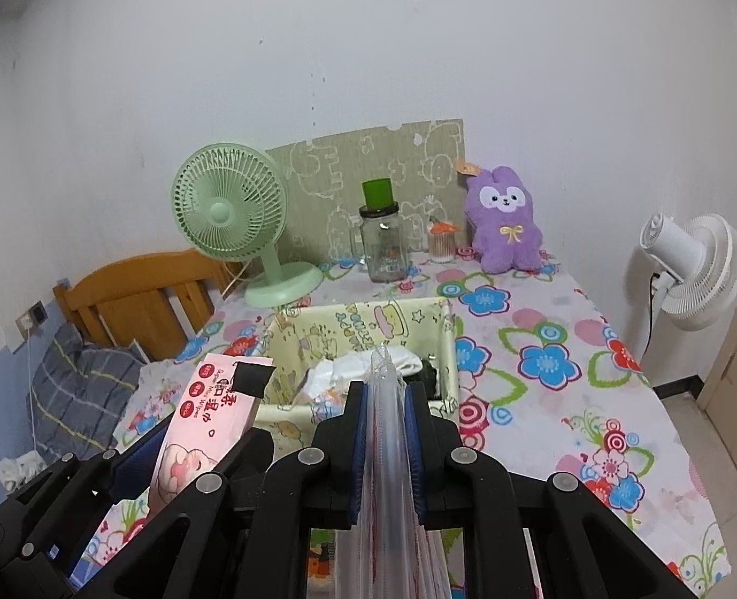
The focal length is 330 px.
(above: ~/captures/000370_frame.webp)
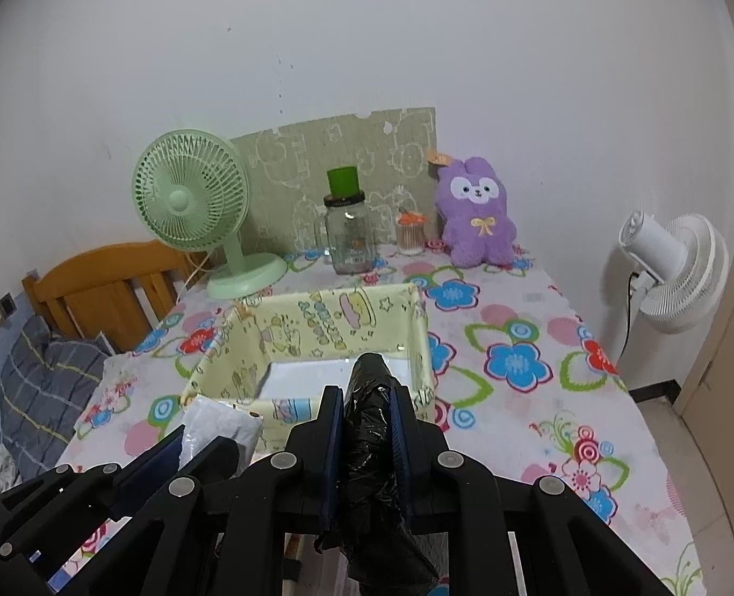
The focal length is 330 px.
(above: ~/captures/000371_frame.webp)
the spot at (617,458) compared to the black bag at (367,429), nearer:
The black bag at (367,429)
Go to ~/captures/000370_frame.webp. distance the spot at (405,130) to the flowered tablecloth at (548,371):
0.524m
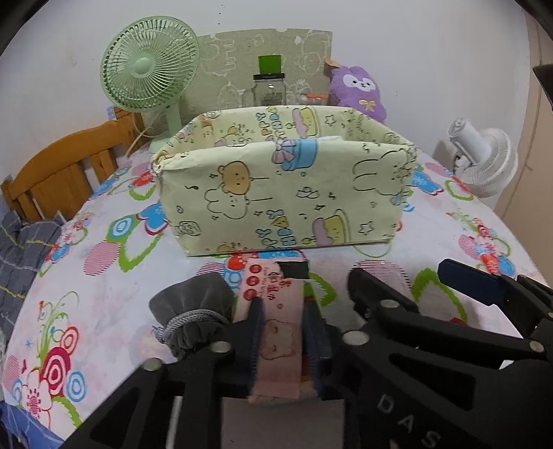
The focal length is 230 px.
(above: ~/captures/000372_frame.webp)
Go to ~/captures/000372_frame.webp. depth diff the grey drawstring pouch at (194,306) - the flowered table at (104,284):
-0.055m
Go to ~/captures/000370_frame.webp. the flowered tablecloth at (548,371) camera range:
0.343m
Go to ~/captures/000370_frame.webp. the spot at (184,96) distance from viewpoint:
0.584m
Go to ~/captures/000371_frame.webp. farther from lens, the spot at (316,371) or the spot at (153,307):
The spot at (153,307)
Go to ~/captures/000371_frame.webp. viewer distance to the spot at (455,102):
0.555m
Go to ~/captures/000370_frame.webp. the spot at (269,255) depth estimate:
0.642m
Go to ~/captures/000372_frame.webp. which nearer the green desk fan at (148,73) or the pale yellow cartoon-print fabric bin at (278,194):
The pale yellow cartoon-print fabric bin
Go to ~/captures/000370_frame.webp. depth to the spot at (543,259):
0.594m
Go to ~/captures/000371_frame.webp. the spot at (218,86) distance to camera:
0.545m
